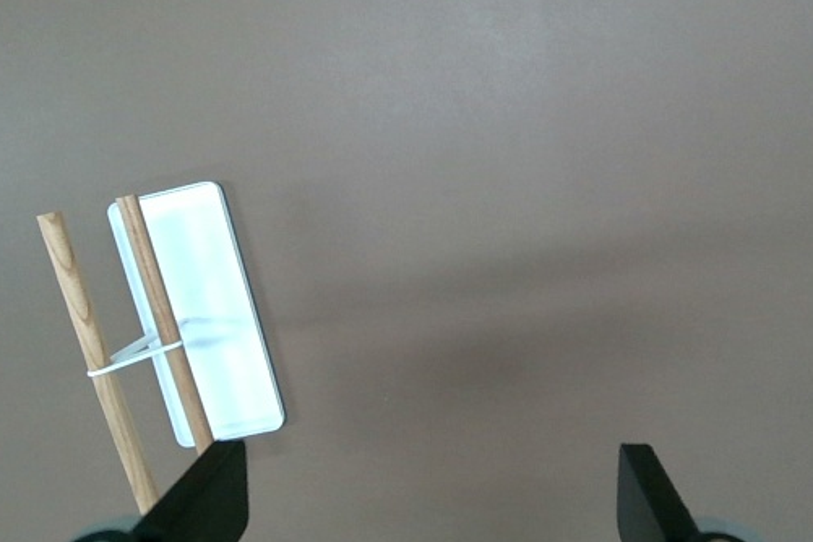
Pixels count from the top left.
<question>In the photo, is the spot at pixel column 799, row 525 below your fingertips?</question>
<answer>yes</answer>
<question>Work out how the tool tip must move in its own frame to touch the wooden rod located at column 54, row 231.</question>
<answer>28.8 cm to the left; 2.9 cm up; 27.9 cm forward</answer>
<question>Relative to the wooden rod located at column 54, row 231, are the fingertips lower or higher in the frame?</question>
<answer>lower</answer>
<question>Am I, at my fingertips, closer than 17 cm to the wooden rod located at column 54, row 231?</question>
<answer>no</answer>
